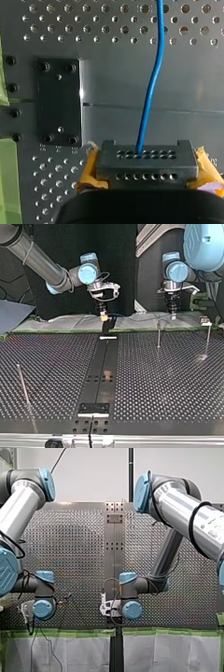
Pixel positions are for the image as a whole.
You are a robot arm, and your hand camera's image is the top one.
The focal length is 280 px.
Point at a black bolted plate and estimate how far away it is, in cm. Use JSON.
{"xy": [58, 100], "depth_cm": 31.5}
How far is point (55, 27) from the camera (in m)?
0.300
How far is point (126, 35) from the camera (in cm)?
28.9
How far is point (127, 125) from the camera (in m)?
0.312
